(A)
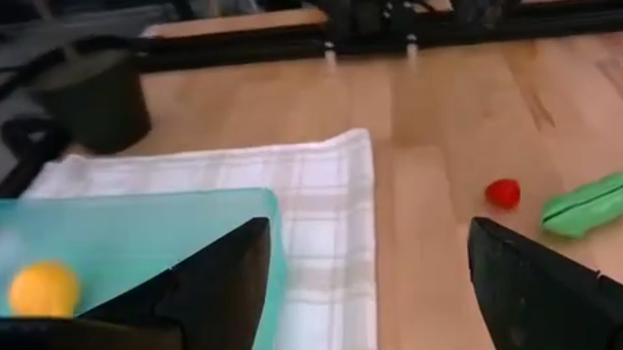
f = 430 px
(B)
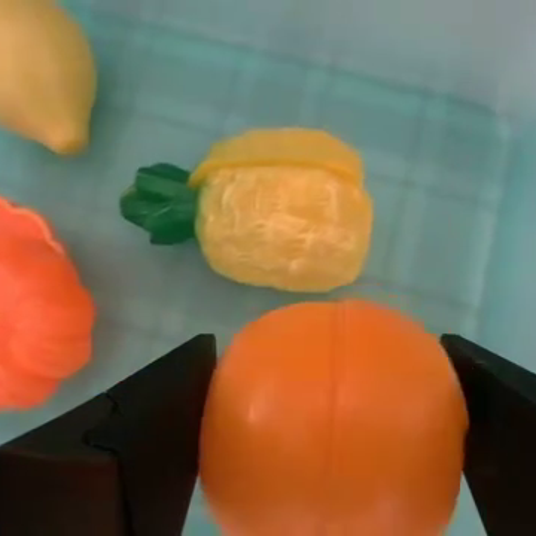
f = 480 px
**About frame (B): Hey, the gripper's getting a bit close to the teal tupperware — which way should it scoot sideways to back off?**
left

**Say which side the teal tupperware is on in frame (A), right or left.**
left

